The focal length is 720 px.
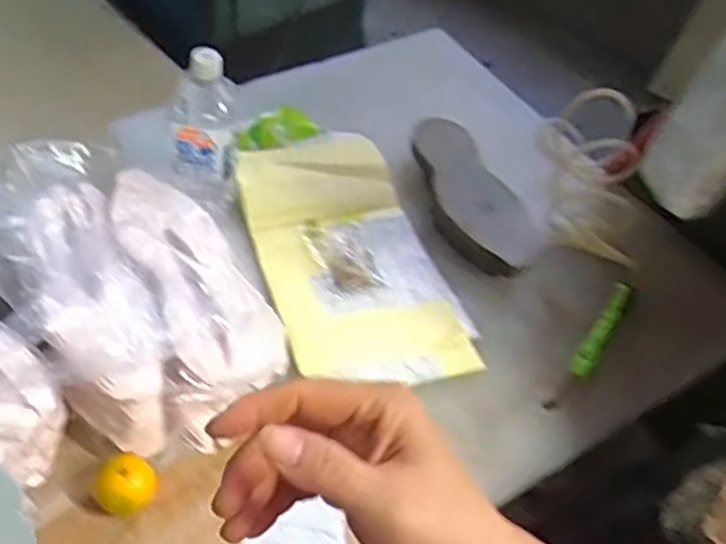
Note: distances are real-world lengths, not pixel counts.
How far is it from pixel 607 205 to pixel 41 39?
1.320 metres

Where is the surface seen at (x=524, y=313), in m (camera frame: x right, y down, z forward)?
(0.183, 0.049, 0.858)

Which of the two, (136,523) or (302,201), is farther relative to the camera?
(302,201)

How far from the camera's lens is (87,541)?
62.8 centimetres

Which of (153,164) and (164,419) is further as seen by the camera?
(153,164)

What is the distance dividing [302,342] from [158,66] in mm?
1090

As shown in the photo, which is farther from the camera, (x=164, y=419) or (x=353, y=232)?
(x=353, y=232)

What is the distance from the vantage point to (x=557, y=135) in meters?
1.088

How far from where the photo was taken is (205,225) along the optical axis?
2.457ft

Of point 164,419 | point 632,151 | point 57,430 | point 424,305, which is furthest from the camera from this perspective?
point 632,151

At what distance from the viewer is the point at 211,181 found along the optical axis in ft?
2.741

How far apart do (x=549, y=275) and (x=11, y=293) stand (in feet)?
1.945

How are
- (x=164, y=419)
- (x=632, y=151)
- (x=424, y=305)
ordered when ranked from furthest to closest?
1. (x=632, y=151)
2. (x=424, y=305)
3. (x=164, y=419)

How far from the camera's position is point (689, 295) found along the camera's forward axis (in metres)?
0.920

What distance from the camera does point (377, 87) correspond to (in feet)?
3.508

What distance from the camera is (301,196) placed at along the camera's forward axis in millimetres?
900

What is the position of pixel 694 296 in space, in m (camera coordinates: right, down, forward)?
(0.396, 0.032, 0.923)

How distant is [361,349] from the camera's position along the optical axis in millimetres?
786

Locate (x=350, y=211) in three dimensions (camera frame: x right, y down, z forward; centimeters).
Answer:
(-1.8, -7.4, 90.4)

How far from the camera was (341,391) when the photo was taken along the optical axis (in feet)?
0.976

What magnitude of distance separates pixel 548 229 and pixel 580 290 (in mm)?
93

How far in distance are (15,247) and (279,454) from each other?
515 mm

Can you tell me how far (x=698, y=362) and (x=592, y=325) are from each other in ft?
0.511
